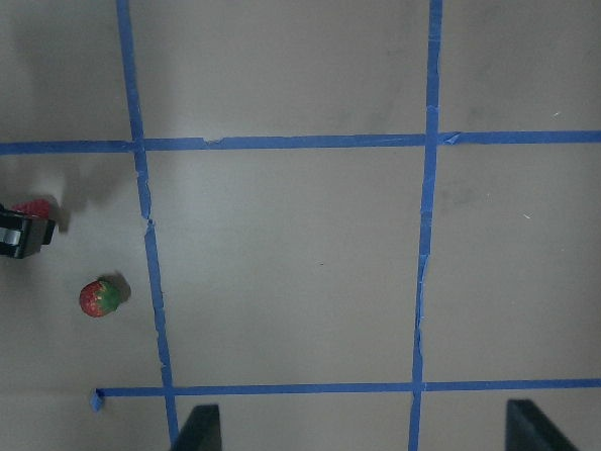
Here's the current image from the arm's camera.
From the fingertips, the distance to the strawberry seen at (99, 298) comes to 31.4 cm.
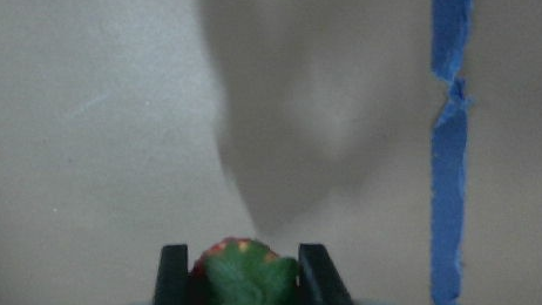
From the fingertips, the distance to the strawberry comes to 2.5 cm.
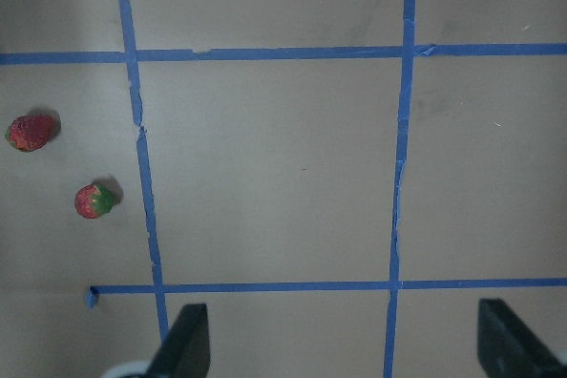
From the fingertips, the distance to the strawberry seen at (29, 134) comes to 34.2 cm.
